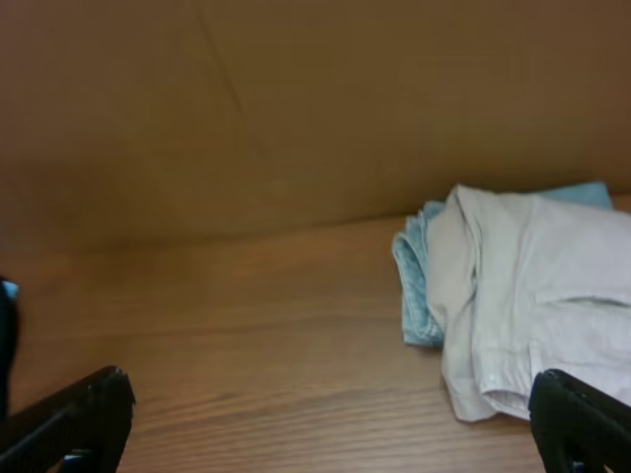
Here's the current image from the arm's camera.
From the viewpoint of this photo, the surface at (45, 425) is 6.9 cm away.
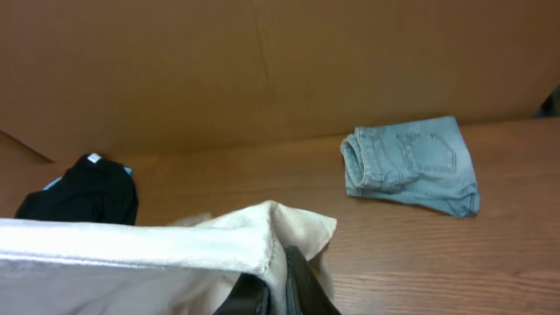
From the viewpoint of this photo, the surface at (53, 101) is 72.3 cm away.
